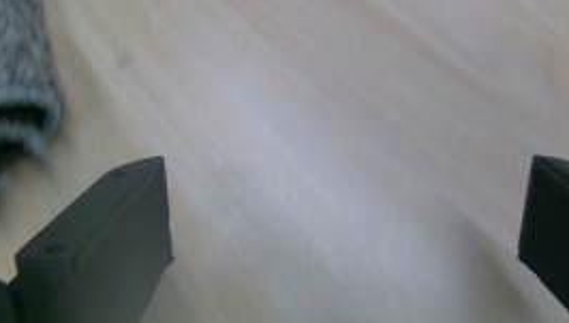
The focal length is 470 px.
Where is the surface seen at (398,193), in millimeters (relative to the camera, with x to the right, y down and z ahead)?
(30, 8, 120)

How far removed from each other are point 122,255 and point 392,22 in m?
0.112

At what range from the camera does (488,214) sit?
4.56 inches

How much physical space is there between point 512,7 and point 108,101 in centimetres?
13.2

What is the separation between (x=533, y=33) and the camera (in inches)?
5.63

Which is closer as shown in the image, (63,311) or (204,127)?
(63,311)

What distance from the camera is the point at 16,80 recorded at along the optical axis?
127 millimetres

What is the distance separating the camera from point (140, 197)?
81mm

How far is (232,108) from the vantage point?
0.136m

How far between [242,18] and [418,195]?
0.268 feet

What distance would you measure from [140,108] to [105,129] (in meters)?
0.011

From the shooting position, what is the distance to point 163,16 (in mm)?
156

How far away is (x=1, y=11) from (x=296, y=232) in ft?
0.362

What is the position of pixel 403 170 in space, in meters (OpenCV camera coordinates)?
(0.032, 0.002, 0.123)

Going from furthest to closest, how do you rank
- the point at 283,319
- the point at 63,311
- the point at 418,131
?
the point at 418,131, the point at 283,319, the point at 63,311

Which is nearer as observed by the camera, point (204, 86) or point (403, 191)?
point (403, 191)

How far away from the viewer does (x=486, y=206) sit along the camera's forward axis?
11.7 cm

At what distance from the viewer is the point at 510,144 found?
125mm

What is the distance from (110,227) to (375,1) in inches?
4.67

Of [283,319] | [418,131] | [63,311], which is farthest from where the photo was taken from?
[418,131]

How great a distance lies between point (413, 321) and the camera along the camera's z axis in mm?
105

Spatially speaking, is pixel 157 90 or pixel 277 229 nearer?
pixel 277 229

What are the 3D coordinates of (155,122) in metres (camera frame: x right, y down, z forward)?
(-0.037, -0.011, 0.135)
